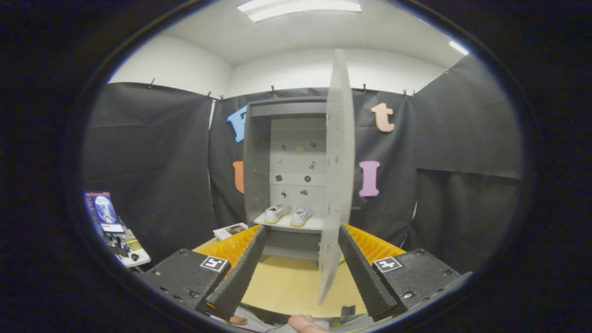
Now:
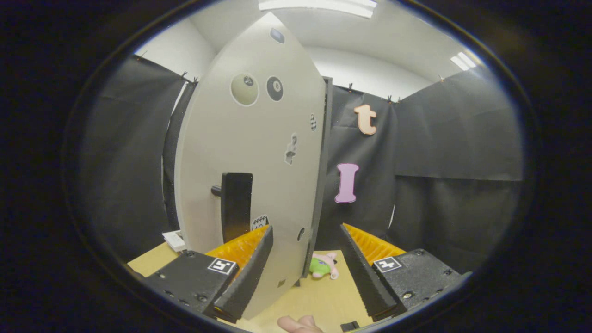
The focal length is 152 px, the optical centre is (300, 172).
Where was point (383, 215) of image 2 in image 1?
[406, 207]
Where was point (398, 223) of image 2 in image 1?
[421, 215]
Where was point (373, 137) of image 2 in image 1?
[392, 133]
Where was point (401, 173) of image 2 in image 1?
[421, 167]
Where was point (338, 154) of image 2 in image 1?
[361, 152]
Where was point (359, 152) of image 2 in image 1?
[380, 149]
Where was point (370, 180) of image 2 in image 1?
[393, 174]
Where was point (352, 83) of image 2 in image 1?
[365, 83]
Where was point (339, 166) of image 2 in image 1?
[361, 164]
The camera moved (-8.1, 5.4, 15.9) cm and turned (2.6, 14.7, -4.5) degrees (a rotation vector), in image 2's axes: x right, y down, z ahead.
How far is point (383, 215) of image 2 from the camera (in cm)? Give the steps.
Match in image 1: (406, 207)
Lens distortion: too large to triangulate
Depth: about 106.9 cm
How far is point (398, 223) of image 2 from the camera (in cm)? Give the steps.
Match in image 1: (421, 215)
Lens distortion: too large to triangulate
Depth: about 97.0 cm
